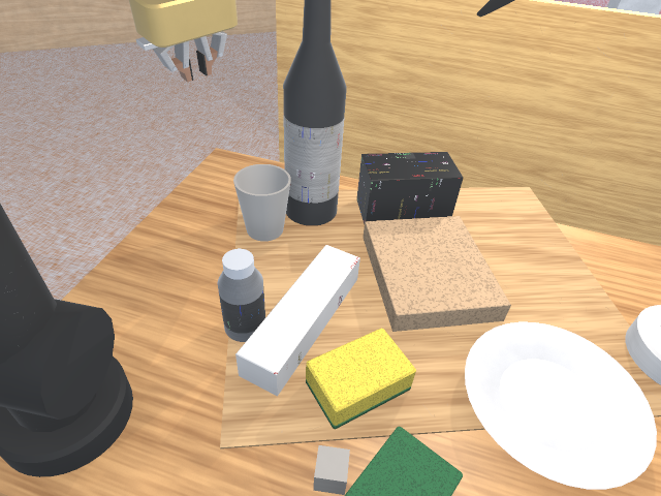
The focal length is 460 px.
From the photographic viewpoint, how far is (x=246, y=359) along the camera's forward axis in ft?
1.44

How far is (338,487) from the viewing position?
384 millimetres

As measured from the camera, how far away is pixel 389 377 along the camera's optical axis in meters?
0.44

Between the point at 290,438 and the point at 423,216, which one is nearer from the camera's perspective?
the point at 290,438

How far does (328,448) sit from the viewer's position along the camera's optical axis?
0.40m

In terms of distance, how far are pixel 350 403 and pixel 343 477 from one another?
62 mm

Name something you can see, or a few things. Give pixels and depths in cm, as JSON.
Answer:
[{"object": "cube", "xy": [332, 469], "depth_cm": 38.2}, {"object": "cup", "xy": [262, 207], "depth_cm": 57.5}, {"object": "plate", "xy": [560, 405], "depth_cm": 46.0}, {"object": "bottle", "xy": [241, 295], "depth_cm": 45.3}]

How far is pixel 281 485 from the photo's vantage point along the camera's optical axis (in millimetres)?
396

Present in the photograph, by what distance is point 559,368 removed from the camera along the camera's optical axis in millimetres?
492

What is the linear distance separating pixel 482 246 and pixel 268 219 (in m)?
0.29

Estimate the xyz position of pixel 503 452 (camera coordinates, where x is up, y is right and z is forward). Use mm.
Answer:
(-188, 159, 428)

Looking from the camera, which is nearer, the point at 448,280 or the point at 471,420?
the point at 471,420

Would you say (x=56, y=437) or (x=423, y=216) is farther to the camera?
(x=423, y=216)

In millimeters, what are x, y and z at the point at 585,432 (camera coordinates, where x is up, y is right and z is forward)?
(-175, 241, 440)

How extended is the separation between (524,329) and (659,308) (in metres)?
0.16

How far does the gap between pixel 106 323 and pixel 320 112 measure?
12.63 inches

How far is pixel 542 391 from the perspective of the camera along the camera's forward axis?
0.47 meters

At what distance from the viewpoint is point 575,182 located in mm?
956
